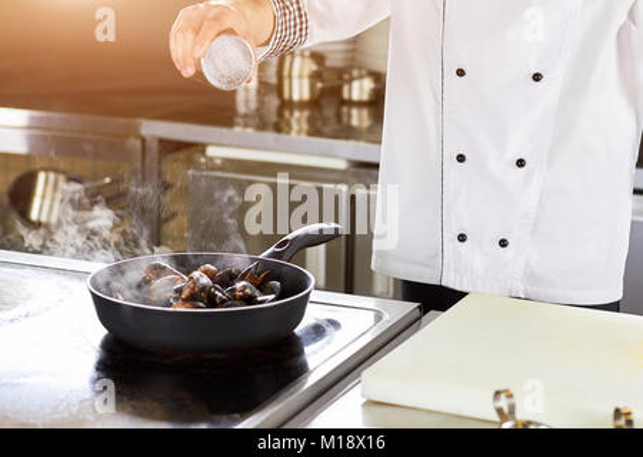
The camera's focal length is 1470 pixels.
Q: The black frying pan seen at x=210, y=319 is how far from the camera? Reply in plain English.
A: About 165cm.
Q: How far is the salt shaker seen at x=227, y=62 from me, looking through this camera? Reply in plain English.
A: Roughly 187cm from the viewpoint.
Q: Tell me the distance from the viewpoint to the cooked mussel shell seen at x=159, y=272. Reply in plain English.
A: I'd estimate 181cm.
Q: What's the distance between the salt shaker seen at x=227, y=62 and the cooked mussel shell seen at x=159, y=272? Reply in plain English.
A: They're about 29cm apart.
